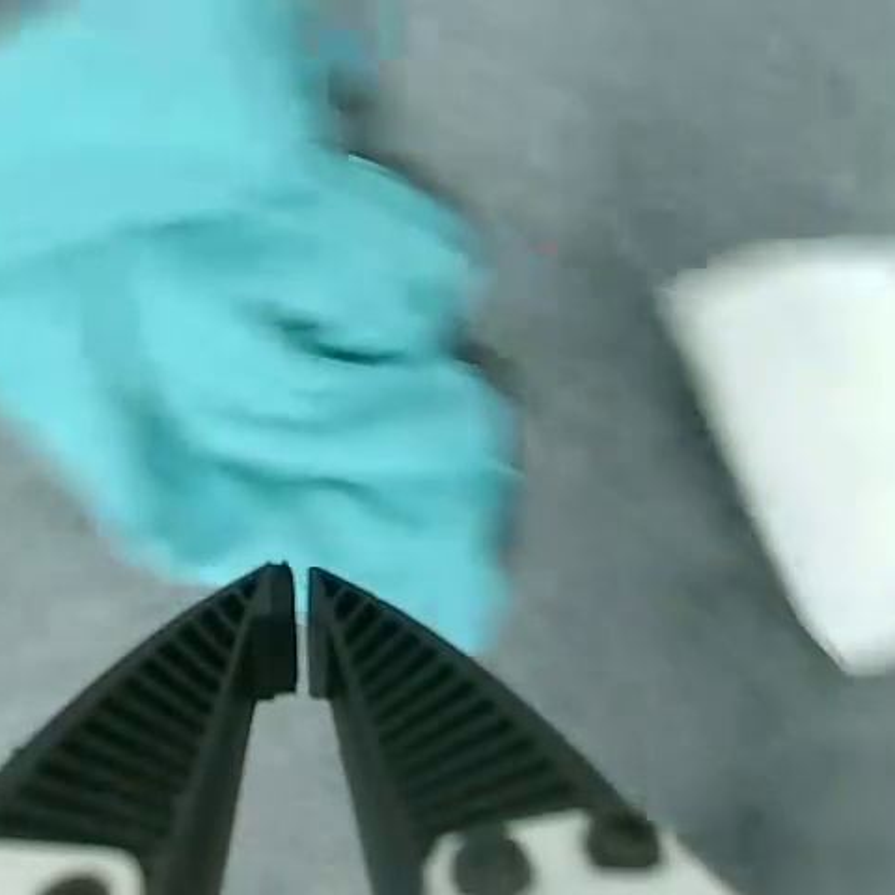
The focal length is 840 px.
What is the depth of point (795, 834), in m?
0.271
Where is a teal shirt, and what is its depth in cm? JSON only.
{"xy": [220, 317], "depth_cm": 24.0}
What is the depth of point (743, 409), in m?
0.275
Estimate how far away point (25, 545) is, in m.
0.296
